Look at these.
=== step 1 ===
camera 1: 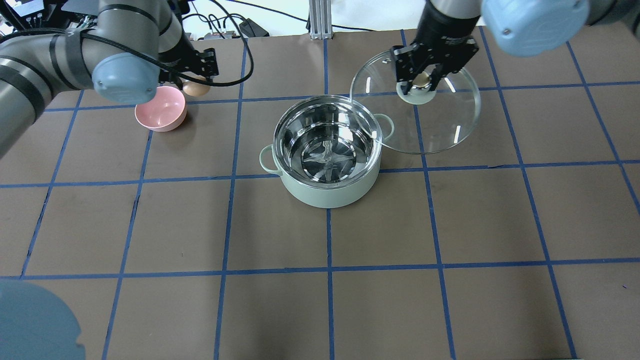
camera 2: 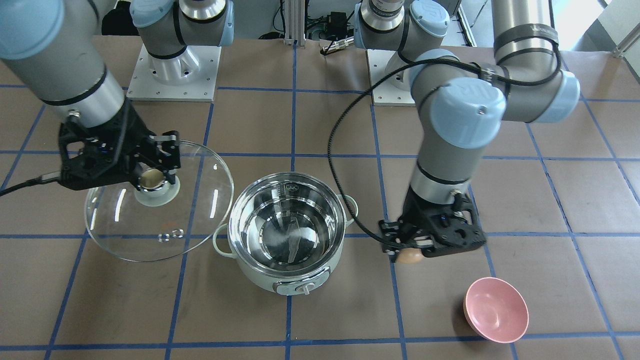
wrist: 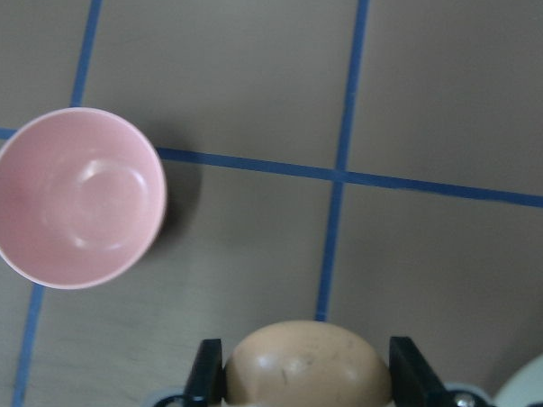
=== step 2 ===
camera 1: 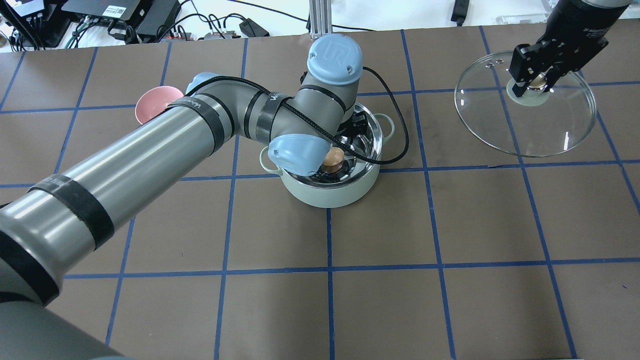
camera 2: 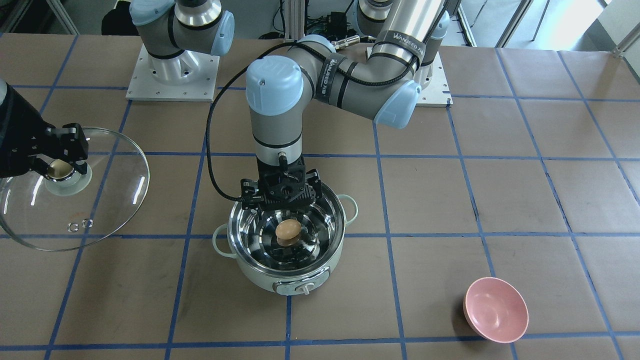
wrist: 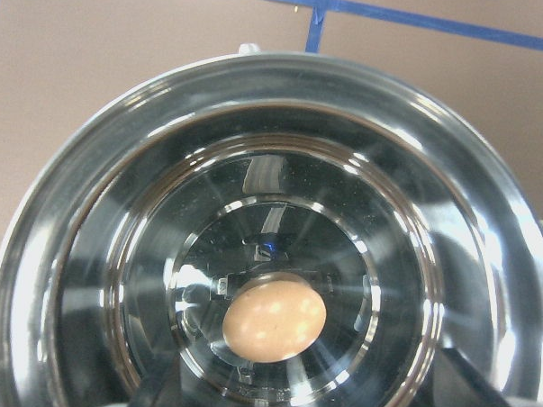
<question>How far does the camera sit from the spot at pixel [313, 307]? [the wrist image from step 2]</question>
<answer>Approximately 9.3 in.</answer>
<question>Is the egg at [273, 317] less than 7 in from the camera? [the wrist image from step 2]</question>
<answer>No.</answer>
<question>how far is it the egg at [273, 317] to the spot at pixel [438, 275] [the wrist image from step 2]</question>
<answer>Approximately 3.8 in.</answer>
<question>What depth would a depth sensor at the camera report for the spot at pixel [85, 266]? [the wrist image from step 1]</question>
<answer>Approximately 13.4 in.</answer>
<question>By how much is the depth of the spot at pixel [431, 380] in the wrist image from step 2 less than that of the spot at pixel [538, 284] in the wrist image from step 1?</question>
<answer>4.9 in.</answer>
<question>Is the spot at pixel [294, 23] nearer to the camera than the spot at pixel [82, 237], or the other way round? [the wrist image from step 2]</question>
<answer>The spot at pixel [82, 237].</answer>
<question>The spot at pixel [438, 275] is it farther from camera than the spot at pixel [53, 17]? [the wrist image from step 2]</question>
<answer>No.</answer>
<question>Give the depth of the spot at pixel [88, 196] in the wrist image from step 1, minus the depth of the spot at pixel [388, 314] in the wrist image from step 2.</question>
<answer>4.2 in.</answer>
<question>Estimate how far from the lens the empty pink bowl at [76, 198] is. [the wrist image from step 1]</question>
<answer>Approximately 14.6 in.</answer>
